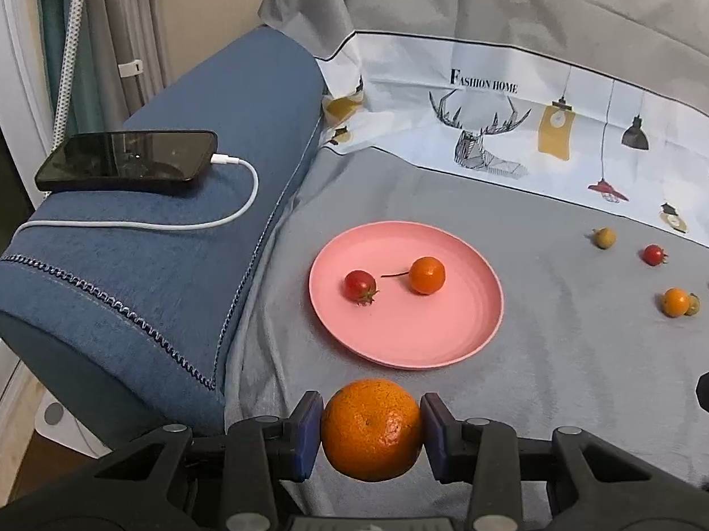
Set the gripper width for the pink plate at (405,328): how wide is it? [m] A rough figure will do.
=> 0.20
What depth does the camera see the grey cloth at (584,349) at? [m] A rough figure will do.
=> 0.42
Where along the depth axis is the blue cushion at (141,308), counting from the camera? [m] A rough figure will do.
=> 0.25
